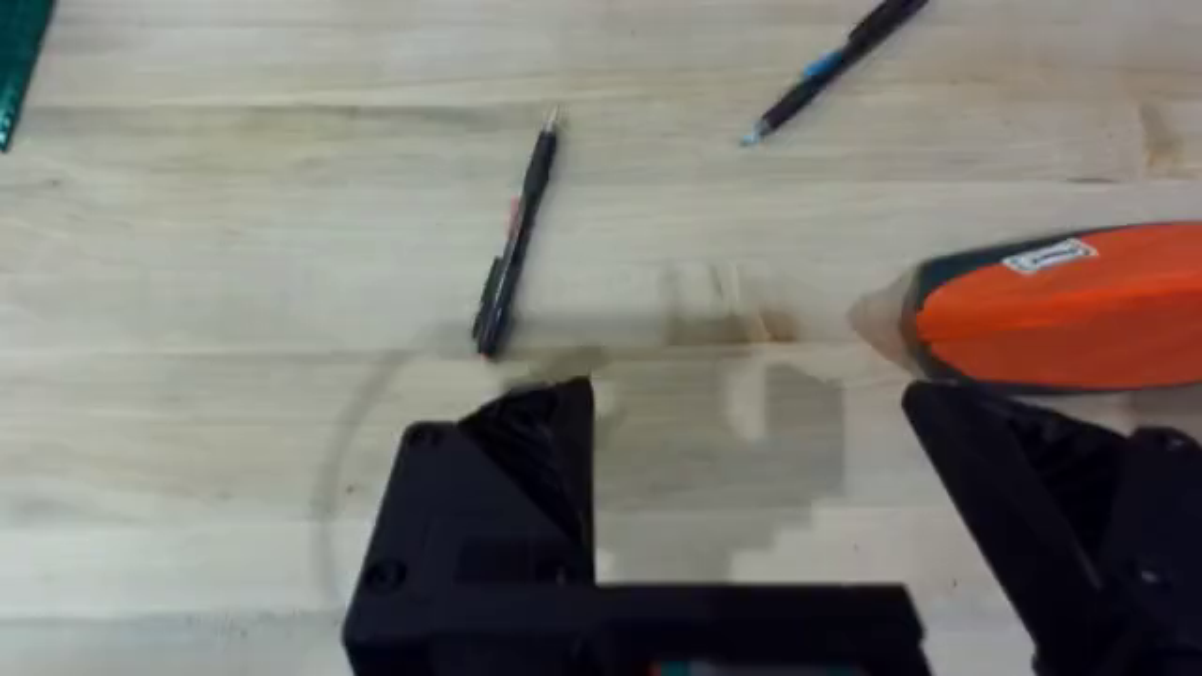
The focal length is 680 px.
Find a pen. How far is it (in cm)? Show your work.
Pixel: (494, 318)
Edge pixels: (484, 354), (551, 111)
Span in the image = √((551 - 484)² + (354 - 111)²) = 252 px
Physical span ≈ 14.3 cm
Depth = focal length × physical span / span in the image = 680 × 14.3 / 252 = 38.6 cm
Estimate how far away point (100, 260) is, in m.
0.38
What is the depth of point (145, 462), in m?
0.37
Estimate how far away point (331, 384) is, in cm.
37.6
